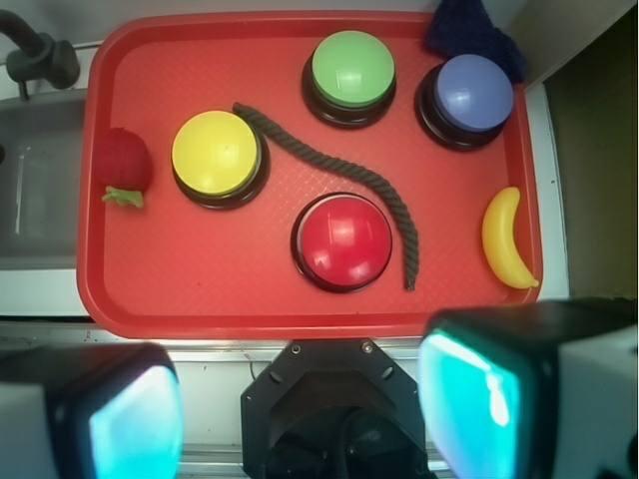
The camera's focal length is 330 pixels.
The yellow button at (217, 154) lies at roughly ten inches from the camera.
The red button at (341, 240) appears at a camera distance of ten inches.
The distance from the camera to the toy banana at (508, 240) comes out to ten inches.
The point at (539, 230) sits eleven inches from the camera.
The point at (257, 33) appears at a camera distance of twelve inches.
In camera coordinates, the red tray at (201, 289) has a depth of eleven inches.
